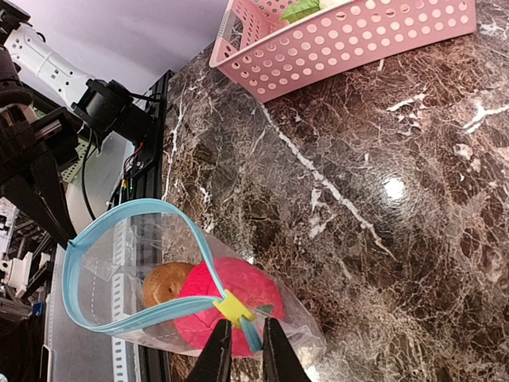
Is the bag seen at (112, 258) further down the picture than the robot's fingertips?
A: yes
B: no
B
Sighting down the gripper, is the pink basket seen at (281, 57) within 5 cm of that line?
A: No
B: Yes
A
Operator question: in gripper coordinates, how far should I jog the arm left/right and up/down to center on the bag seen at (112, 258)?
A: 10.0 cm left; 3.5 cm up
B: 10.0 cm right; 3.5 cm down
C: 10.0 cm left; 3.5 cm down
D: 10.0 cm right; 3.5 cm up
C
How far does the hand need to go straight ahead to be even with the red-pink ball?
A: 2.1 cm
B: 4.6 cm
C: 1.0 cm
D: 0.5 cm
B
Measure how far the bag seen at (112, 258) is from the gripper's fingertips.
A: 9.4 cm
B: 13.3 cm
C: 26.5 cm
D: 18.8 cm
B
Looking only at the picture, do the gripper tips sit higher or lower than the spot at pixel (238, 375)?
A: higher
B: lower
A
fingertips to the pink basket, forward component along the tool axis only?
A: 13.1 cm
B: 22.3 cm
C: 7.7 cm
B
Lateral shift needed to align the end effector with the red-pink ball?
0.3 cm left.
